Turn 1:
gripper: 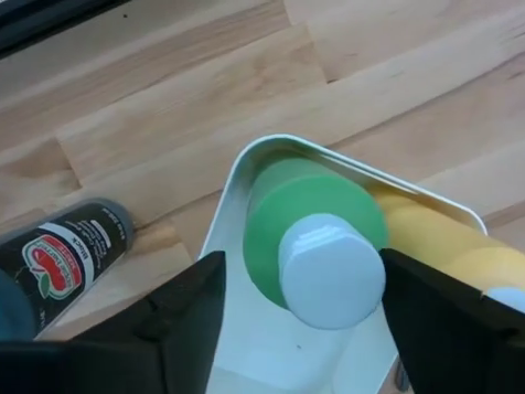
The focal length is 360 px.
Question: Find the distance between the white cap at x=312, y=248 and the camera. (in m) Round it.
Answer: 0.09 m

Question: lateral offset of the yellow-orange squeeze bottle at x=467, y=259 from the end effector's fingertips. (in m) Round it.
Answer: 0.06 m to the right

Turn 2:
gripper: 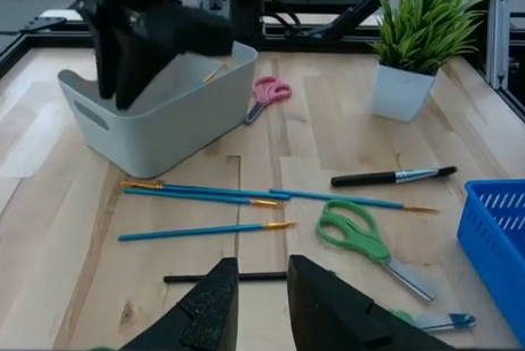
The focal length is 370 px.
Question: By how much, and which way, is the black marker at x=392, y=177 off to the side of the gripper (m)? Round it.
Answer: 0.16 m to the right

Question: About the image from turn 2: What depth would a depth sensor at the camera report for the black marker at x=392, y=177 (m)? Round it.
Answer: 0.39 m

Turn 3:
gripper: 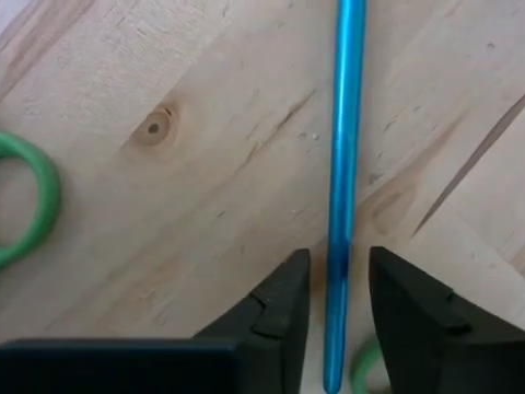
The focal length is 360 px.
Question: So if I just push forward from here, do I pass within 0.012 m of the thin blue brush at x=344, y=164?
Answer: no

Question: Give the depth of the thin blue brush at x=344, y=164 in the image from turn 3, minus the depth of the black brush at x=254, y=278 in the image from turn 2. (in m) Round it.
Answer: -0.20 m

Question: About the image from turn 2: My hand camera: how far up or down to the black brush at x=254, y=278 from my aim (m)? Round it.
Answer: 0.10 m down

